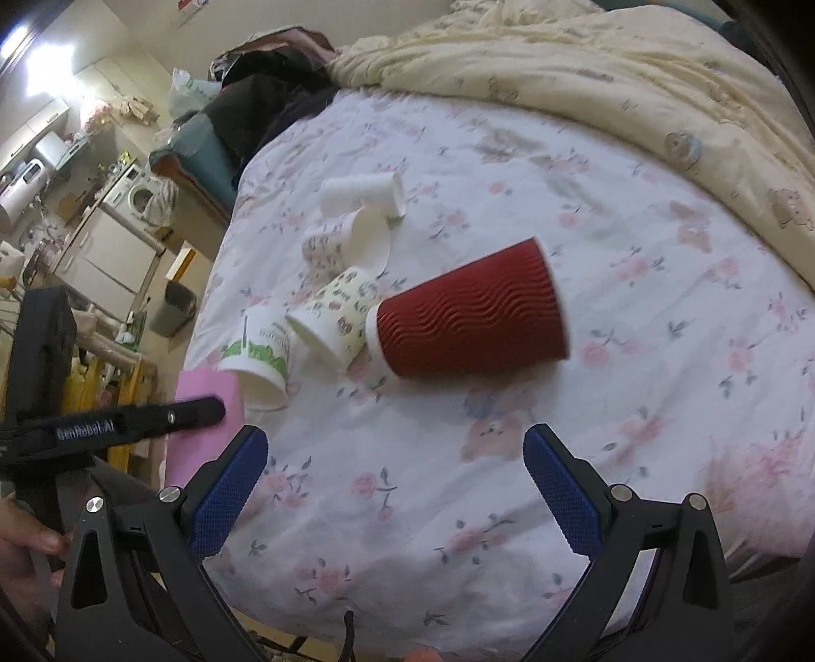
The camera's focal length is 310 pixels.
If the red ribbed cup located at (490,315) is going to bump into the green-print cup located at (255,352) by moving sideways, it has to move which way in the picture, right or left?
left

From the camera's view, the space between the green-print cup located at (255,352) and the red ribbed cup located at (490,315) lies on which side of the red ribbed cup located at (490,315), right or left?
left

